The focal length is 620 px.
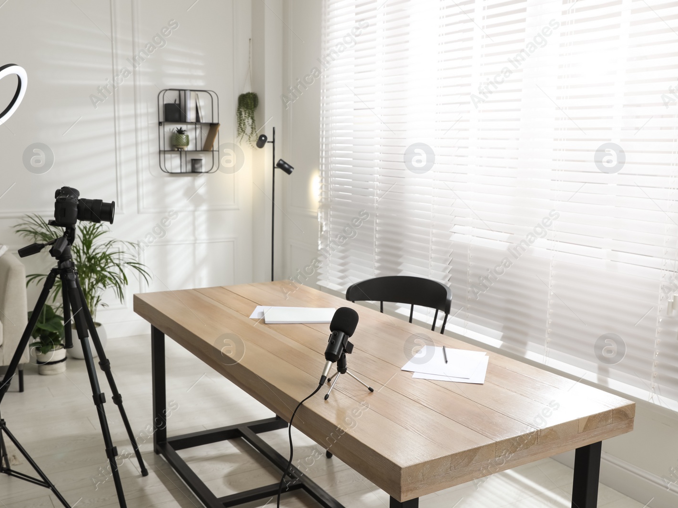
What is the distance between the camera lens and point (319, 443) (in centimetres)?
147

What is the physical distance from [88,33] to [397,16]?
90.4 inches

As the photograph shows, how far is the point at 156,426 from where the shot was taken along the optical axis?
2893mm

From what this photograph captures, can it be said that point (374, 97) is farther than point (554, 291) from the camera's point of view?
Yes

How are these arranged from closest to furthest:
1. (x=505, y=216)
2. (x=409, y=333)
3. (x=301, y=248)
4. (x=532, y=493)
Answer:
(x=409, y=333)
(x=532, y=493)
(x=505, y=216)
(x=301, y=248)

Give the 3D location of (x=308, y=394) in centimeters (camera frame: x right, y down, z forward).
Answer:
(-8, 37, 164)

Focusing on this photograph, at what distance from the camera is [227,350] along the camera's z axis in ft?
6.54

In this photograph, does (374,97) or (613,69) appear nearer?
(613,69)

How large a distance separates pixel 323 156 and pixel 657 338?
111 inches

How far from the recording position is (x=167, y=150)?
16.1 feet

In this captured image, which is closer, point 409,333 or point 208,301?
point 409,333

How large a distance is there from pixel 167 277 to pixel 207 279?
35 cm

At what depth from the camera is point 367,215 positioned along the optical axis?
4236 mm

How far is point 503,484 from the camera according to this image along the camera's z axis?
2709mm

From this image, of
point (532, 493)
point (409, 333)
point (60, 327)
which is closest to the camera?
point (409, 333)

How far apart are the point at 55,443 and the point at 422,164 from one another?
2.45 m

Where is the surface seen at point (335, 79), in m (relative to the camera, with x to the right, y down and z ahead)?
(-0.03, -1.27, 4.52)

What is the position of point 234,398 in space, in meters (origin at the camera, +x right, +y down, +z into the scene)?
(-0.61, 0.85, 3.63)

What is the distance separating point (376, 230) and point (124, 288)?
2109mm

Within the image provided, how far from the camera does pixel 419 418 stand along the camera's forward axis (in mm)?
1516

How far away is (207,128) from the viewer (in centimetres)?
508

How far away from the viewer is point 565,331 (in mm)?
2849

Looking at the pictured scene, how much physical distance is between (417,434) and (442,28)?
8.76 ft
